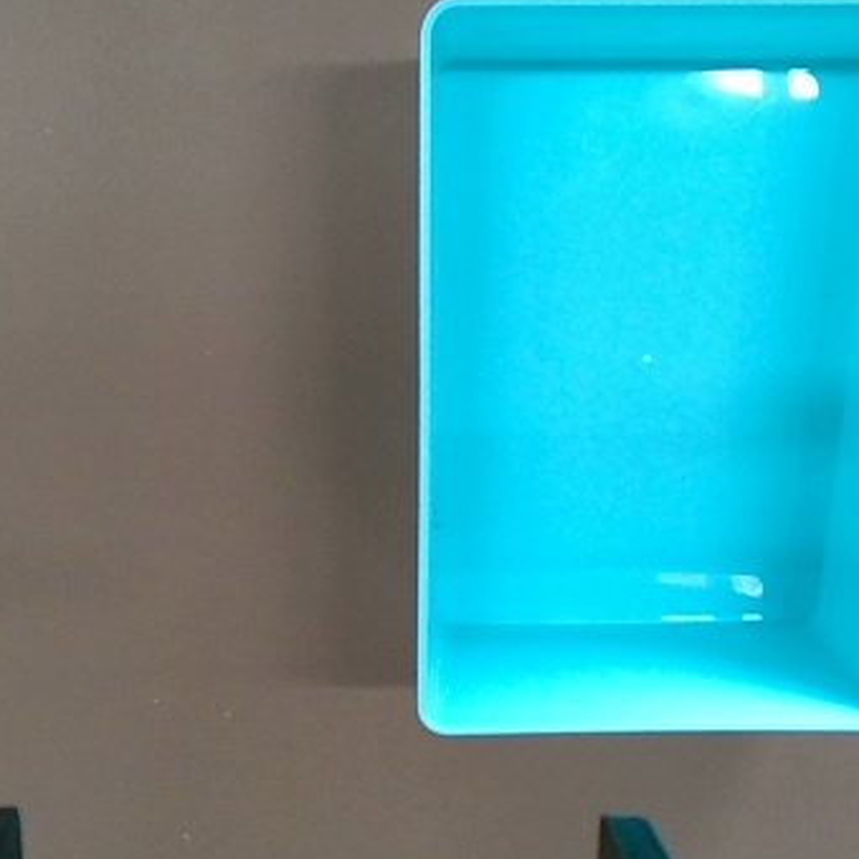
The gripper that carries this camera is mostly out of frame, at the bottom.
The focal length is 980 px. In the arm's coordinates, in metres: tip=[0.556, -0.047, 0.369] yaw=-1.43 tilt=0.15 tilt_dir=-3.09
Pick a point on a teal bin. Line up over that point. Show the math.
Teal bin: pixel (718, 211)
Spot straight below the gripper: (364, 411)
Gap right in the picture ≈ 0.182 m
Gap up in the picture ≈ 0.101 m
Picture right, in the arm's axes = (cos(yaw), sin(yaw)) = (cos(-1.43), sin(-1.43)) = (0.140, -0.990)
Picture up, in the arm's axes = (-sin(yaw), cos(yaw)) = (0.990, 0.140)
Move = gap right · picture right + gap up · picture up = 0.182 · (0.140, -0.990) + 0.101 · (0.990, 0.140) = (0.125, -0.166) m
Goal = tip + move = (0.556, -0.047) + (0.125, -0.166) = (0.681, -0.213) m
Length of the move = √(0.125² + (-0.166)²) = 0.208 m
Lined up before moving (within 0.02 m)? 0.208 ≥ 0.02, so no
